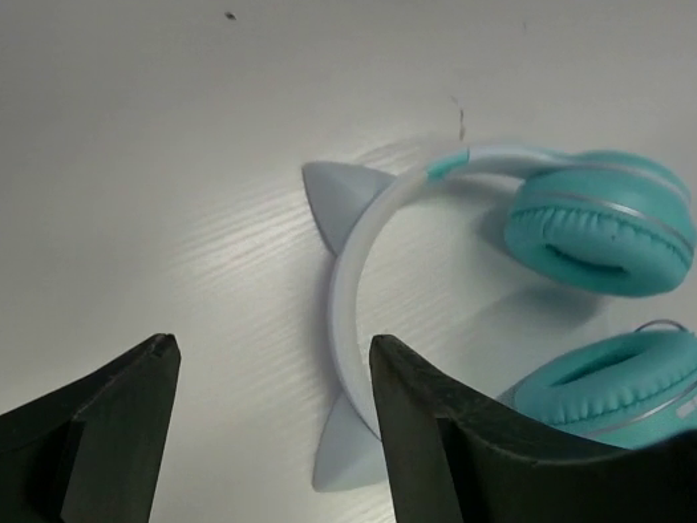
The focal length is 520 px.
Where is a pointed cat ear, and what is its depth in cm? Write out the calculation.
Position in the image: (343, 190)
Endpoints: (302, 171), (361, 213)
Size in pixels = sqrt((361 - 302)**2 + (213 - 171)**2) = 72 px
Physical size ~ 3.8 cm
Depth = focal length * physical size / size in pixels = 520 * 3.8 / 72 = 27.4 cm
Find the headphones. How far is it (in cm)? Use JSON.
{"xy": [599, 221], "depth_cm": 22.6}
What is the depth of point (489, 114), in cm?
29.9
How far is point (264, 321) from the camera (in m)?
0.266
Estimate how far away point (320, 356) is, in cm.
26.9
